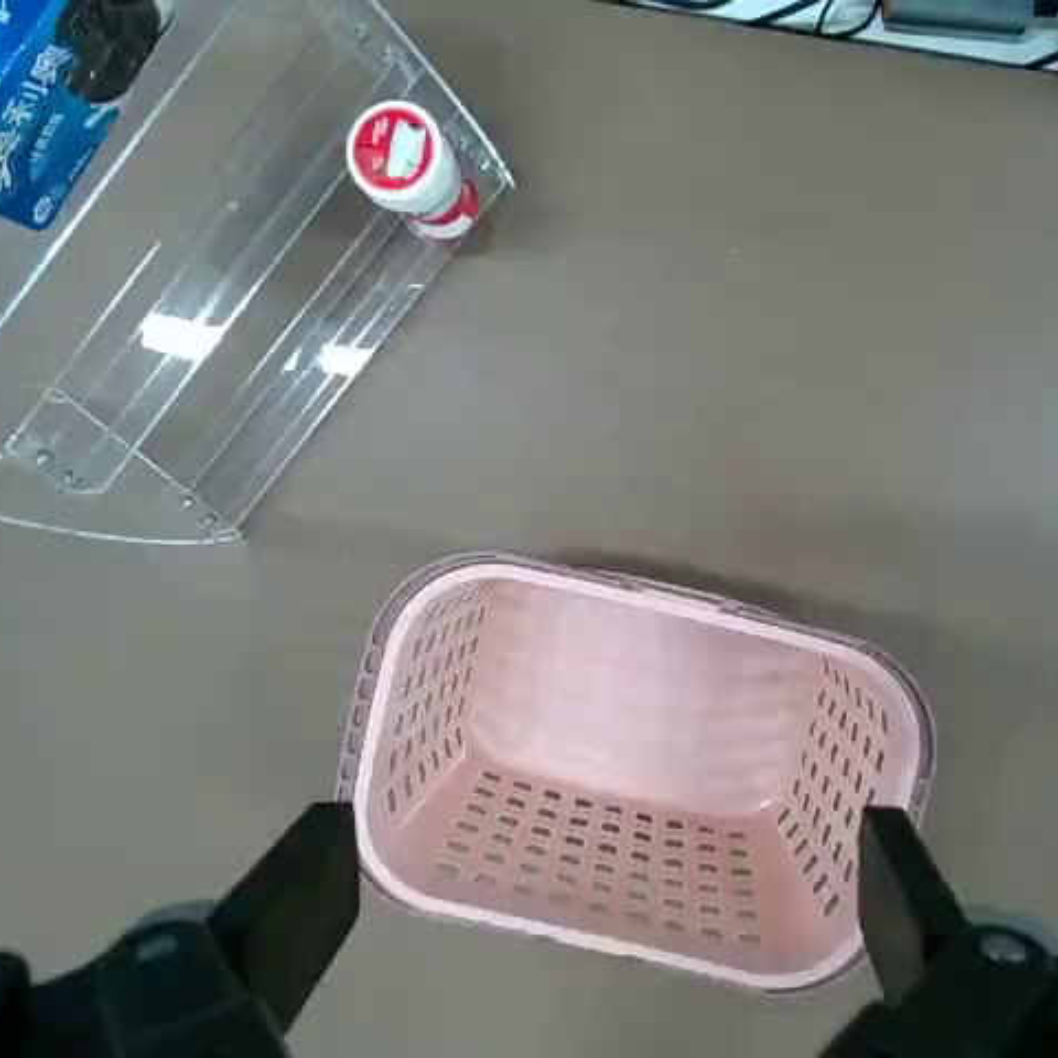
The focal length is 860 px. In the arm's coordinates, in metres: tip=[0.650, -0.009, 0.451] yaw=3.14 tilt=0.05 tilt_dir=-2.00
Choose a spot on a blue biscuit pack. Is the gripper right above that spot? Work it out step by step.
Blue biscuit pack: at (45, 71)
Going straight down, the gripper lands at: (639, 596)
Gap right in the picture ≈ -0.234 m
Gap up in the picture ≈ 0.225 m
Picture right, in the arm's axes = (cos(yaw), sin(yaw)) = (cos(3.14), sin(3.14)) = (-1.000, 0.002)
Picture up, in the arm's axes = (-sin(yaw), cos(yaw)) = (-0.002, -1.000)
Move = gap right * picture right + gap up * picture up = -0.234 * (-1.000, 0.002) + 0.225 * (-0.002, -1.000) = (0.234, -0.225) m
Target = tip + move = (0.650, -0.009) + (0.234, -0.225) = (0.884, -0.234) m
Distance to move = sqrt(0.234^2 + (-0.225)^2) = 0.325 m
Lined up (within 0.02 m)? 0.325 >= 0.02, so no
